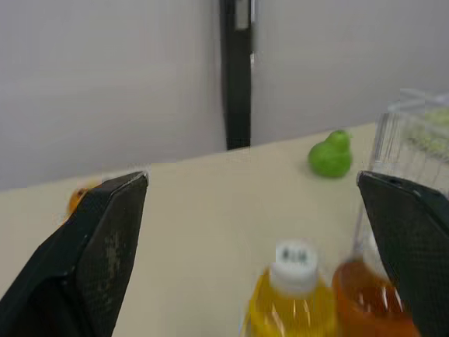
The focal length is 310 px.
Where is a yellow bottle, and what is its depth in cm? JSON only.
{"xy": [292, 303], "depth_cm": 18.7}
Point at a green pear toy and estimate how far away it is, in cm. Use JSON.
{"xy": [330, 158], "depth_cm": 52.2}
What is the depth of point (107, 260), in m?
0.067
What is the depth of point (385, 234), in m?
0.086
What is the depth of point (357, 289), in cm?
20.5
